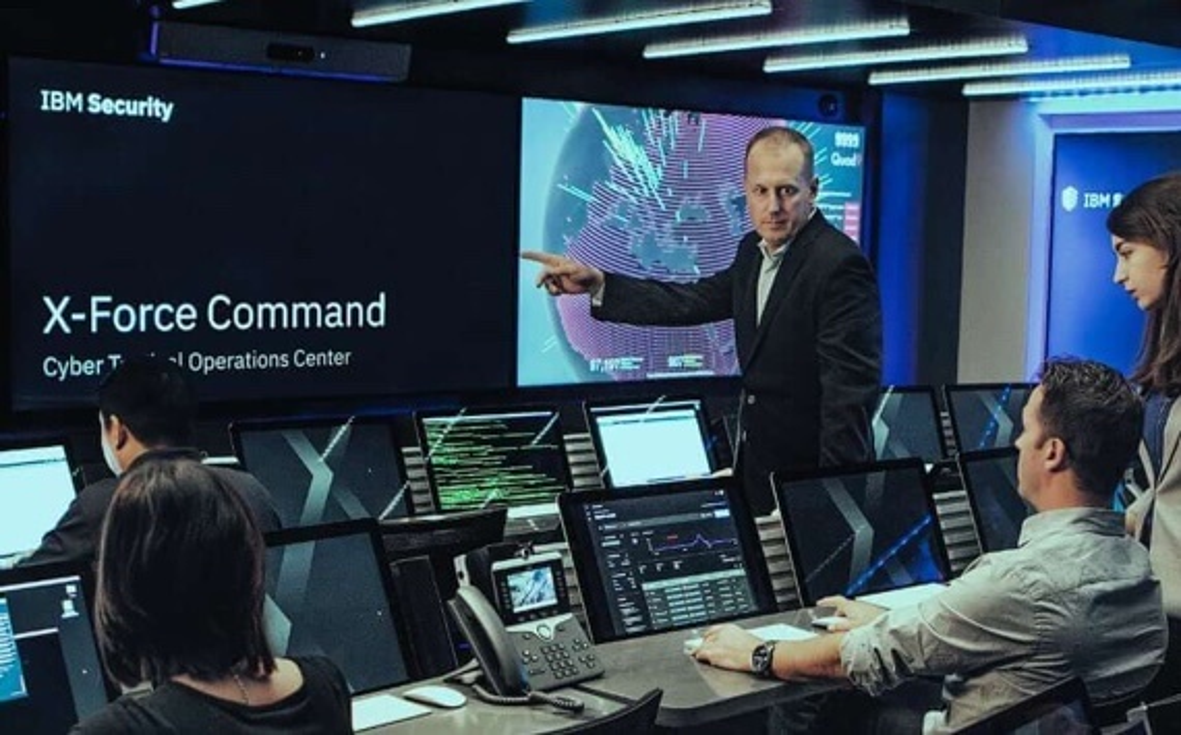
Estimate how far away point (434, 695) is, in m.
3.057
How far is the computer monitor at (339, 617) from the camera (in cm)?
302.5
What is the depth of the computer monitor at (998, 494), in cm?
427.0
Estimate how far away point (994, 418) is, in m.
6.738
